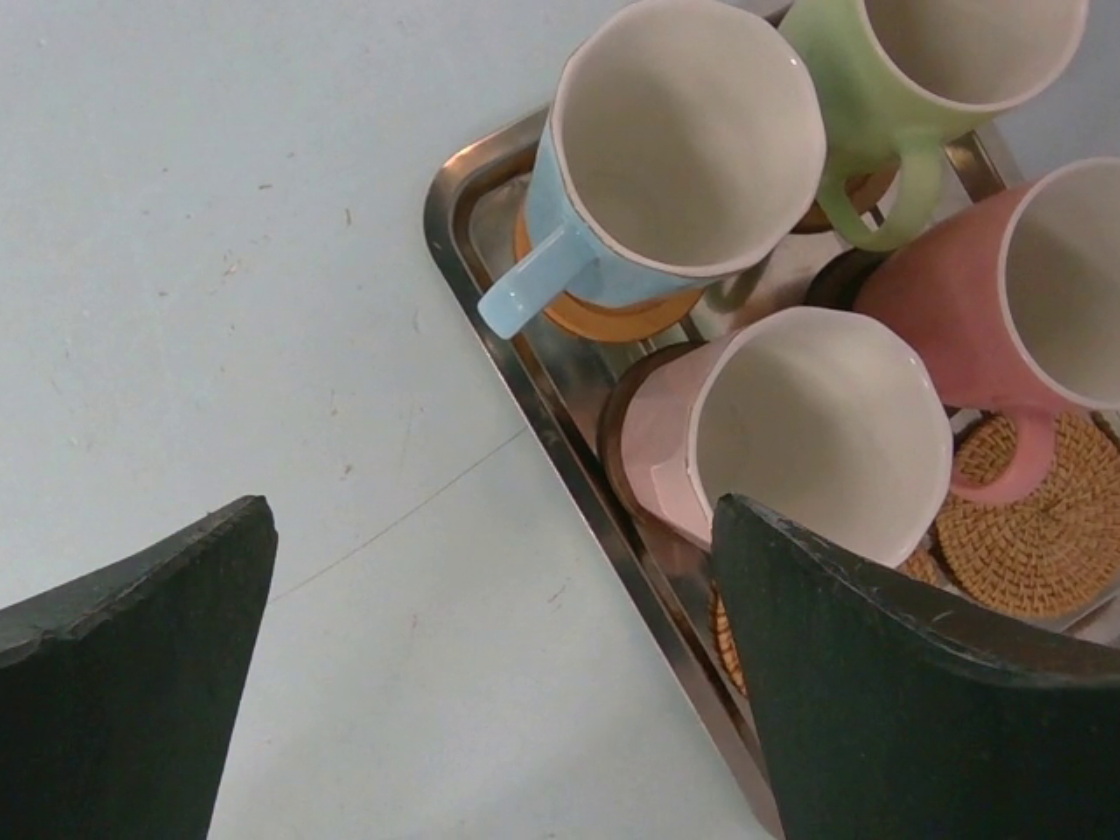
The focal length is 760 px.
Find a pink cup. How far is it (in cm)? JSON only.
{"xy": [1052, 298], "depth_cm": 27.9}
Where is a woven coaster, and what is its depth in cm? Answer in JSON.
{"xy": [1036, 550], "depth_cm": 34.6}
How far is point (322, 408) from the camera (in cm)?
32.2
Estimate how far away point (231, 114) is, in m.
0.321
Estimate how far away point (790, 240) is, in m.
0.346
